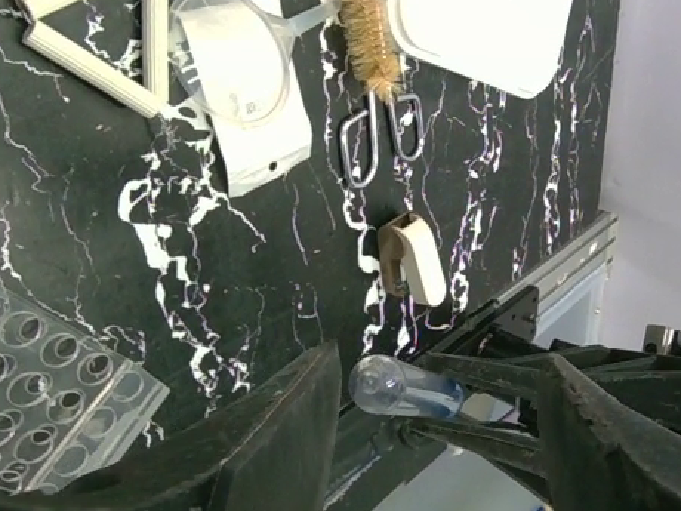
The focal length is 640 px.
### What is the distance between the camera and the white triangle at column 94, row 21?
It's roughly 28.5 centimetres from the lens.

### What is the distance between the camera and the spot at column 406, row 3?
It's roughly 38.7 centimetres from the lens.

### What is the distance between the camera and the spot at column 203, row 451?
It's roughly 8.4 centimetres from the lens.

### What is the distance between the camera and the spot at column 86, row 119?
It's roughly 29.5 centimetres from the lens.

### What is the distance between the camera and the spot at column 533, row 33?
It's roughly 49.0 centimetres from the lens.

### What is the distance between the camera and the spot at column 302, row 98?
It's roughly 37.3 centimetres from the lens.

